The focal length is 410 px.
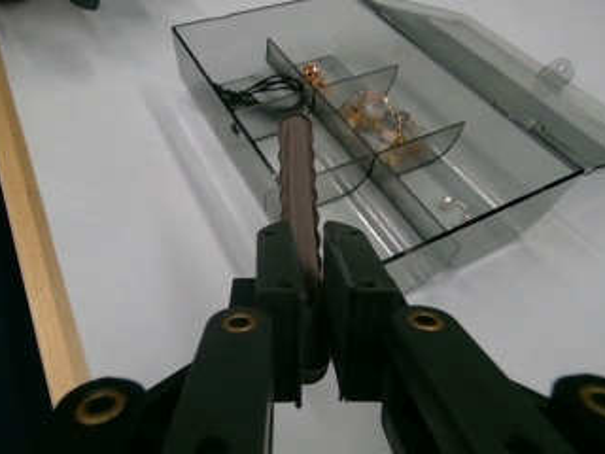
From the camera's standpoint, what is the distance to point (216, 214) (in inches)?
8.09

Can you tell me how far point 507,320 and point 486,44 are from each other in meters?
0.239

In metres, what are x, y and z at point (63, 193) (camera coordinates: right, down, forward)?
(-0.124, -0.017, 0.204)

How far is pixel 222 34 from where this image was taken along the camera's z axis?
242 mm

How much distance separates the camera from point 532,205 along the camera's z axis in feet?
0.586

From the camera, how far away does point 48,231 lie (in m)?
0.191

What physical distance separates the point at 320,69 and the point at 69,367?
235 millimetres

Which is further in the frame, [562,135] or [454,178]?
[562,135]

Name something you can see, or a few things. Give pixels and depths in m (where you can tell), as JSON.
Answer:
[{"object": "box", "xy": [481, 235], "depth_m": 0.177}, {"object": "brown rod", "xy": [299, 180]}, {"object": "black cord", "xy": [259, 91]}]

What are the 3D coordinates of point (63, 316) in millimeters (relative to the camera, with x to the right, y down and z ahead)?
(-102, 39, 169)

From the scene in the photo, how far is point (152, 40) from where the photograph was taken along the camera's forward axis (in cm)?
29.6

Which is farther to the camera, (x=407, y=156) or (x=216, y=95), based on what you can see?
(x=407, y=156)

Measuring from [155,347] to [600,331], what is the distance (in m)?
0.191

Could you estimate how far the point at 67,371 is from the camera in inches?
6.11

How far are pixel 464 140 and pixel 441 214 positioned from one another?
0.046m

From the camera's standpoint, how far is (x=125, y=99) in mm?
253

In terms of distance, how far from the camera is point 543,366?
0.576ft

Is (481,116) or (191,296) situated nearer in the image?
(191,296)
